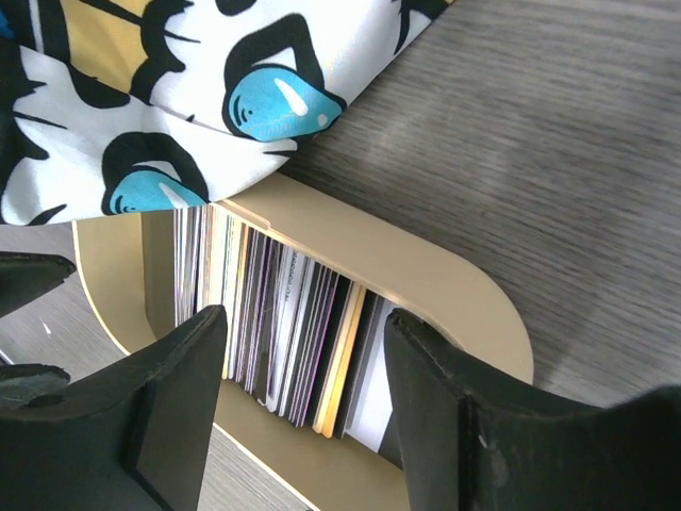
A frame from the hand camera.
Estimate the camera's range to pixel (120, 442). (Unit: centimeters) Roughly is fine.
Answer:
Its depth is about 7 cm.
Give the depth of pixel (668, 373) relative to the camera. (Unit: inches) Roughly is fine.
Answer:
5 in or so.
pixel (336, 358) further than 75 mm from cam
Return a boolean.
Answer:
true
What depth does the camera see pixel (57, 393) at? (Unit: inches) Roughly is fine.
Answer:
It's roughly 3 in from the lens.
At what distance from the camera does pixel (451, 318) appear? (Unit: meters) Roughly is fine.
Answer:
It's 0.11 m away.
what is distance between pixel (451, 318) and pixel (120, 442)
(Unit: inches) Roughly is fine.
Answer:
The distance is about 3 in.
